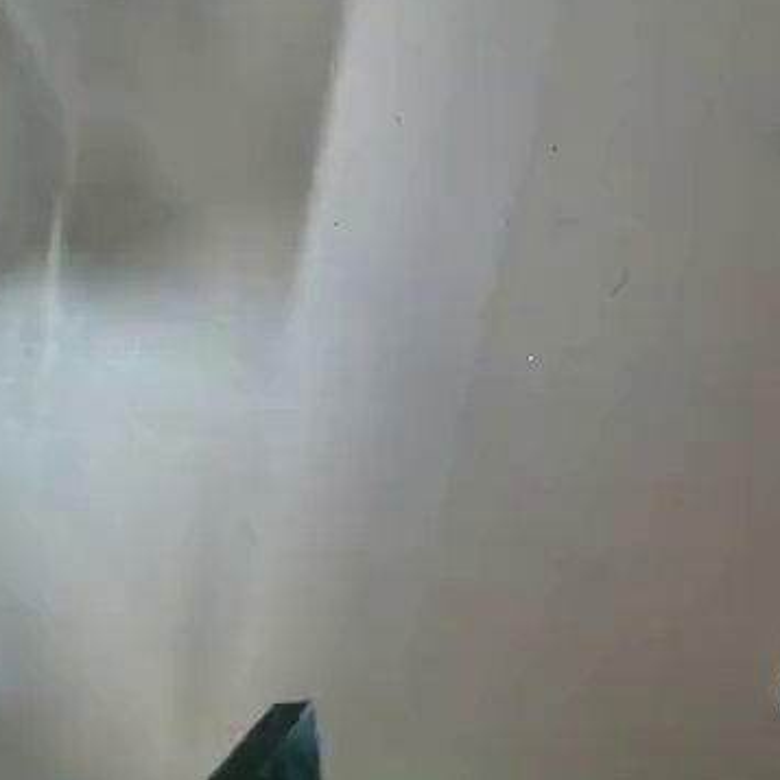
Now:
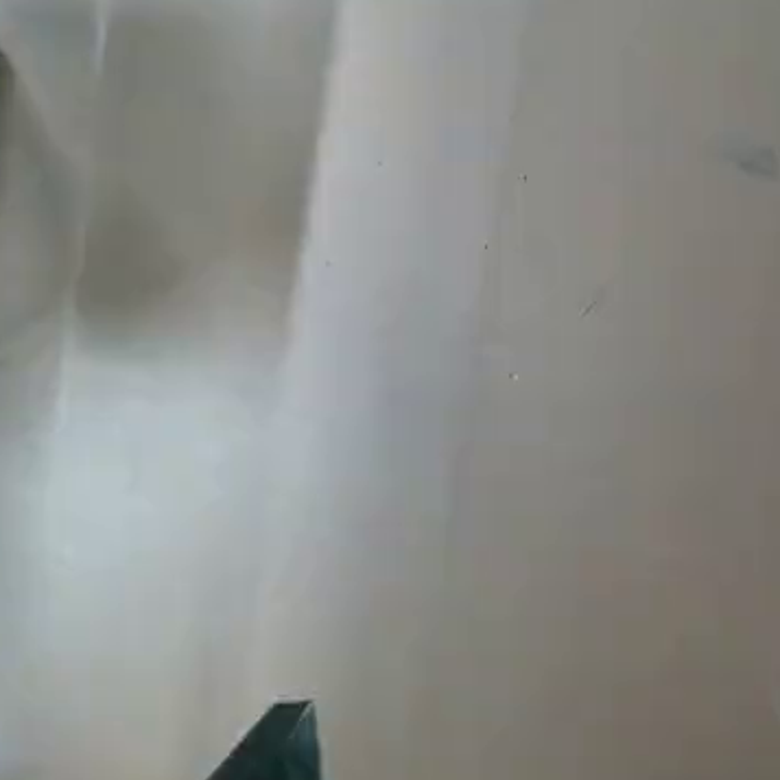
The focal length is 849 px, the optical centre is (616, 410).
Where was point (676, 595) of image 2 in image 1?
[677, 586]
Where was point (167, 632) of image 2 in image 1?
[158, 586]
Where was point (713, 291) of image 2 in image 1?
[744, 286]
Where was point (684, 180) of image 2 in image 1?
[726, 165]
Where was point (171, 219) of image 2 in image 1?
[168, 163]
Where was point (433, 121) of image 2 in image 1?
[459, 78]
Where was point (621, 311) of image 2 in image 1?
[646, 299]
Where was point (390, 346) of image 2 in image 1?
[399, 316]
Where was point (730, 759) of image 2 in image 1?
[716, 743]
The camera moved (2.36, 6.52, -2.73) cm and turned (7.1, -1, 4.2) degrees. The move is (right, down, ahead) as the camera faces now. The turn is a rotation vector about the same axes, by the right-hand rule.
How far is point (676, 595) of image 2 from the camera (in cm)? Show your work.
In image 1: (677, 586)
Lens distortion: small
Corrected for the turn = (677, 586) rotated by (-7.1, 1, -4.2) degrees = (711, 694)
Disparity in y = 694 - 595 = 99 px
Pixels from centre = 694 - 410 = 284 px
Depth = (focal length · move down - pixels from centre · move ahead) / disparity = (849 · 6.52 - 284 · (-2.73)) / 99 = (5535.48 - (-775.32)) / 99 = 6310.8 / 99 = 63.7 cm
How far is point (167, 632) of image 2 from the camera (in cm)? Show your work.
In image 1: (158, 586)
Lens distortion: small
Corrected for the turn = (158, 586) rotated by (-7.1, 1, -4.2) degrees = (179, 731)
Disparity in y = 731 - 632 = 99 px
Pixels from centre = 731 - 410 = 321 px
Depth = (focal length · move down - pixels from centre · move ahead) / disparity = (849 · 6.52 - 321 · (-2.73)) / 99 = (5535.48 - (-876.33)) / 99 = 6411.81 / 99 = 64.8 cm
